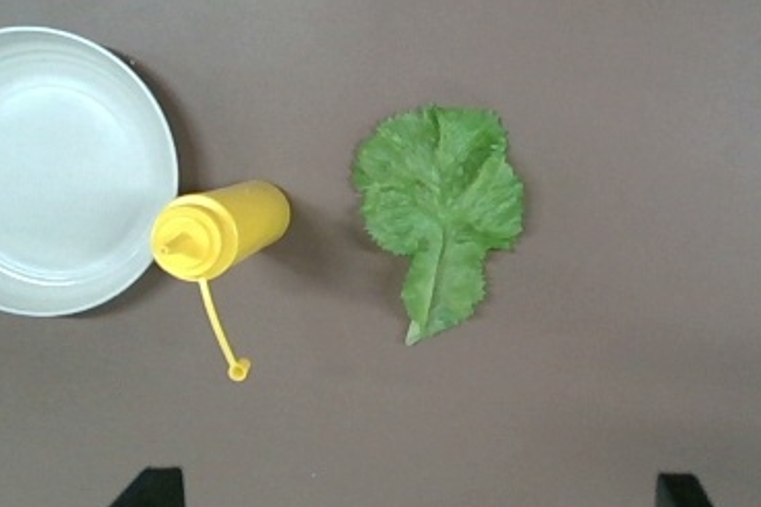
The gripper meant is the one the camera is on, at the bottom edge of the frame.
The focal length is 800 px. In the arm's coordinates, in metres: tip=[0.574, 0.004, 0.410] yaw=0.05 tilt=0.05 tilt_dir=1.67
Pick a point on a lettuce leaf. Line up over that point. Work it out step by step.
Lettuce leaf: pixel (441, 191)
Where the gripper would land: (461, 245)
Gap right in the picture ~ -0.014 m
Gap up in the picture ~ 0.039 m
Picture right, in the arm's axes = (cos(yaw), sin(yaw)) = (cos(0.05), sin(0.05)) = (0.999, 0.050)
Picture up, in the arm's axes = (-sin(yaw), cos(yaw)) = (-0.050, 0.999)
Move = gap right * picture right + gap up * picture up = -0.014 * (0.999, 0.050) + 0.039 * (-0.050, 0.999) = (-0.016, 0.038) m
New position = tip + move = (0.574, 0.004) + (-0.016, 0.038) = (0.558, 0.042) m
Length of the move = sqrt((-0.016)**2 + 0.038**2) = 0.041 m
Already lined up (within 0.02 m)? 0.041 >= 0.02, so no
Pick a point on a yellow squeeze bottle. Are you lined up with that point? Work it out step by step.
Yellow squeeze bottle: pixel (207, 232)
Where the gripper would land: (461, 245)
Gap right in the picture ~ -0.133 m
Gap up in the picture ~ 0.027 m
Picture right, in the arm's axes = (cos(yaw), sin(yaw)) = (cos(0.05), sin(0.05)) = (0.999, 0.050)
Picture up, in the arm's axes = (-sin(yaw), cos(yaw)) = (-0.050, 0.999)
Move = gap right * picture right + gap up * picture up = -0.133 * (0.999, 0.050) + 0.027 * (-0.050, 0.999) = (-0.134, 0.020) m
New position = tip + move = (0.574, 0.004) + (-0.134, 0.020) = (0.440, 0.024) m
Length of the move = sqrt((-0.134)**2 + 0.020**2) = 0.135 m
Lined up (within 0.02 m)? 0.135 >= 0.02, so no
